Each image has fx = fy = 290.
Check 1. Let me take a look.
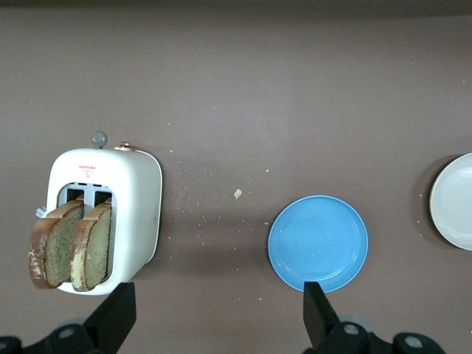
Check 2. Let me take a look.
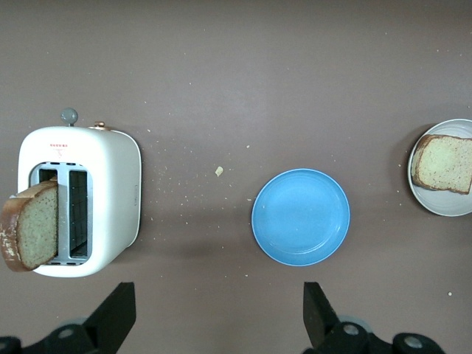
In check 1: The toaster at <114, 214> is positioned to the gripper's left.
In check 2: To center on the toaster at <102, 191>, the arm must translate left.
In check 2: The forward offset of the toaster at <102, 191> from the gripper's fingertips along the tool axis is 24.8 cm.
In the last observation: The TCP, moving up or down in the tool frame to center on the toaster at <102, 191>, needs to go 2.5 cm up.
